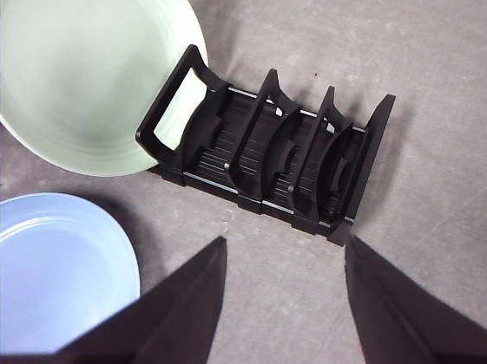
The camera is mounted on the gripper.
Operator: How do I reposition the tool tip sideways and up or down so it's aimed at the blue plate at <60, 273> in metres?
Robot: 0.198 m left, then 0.152 m down.
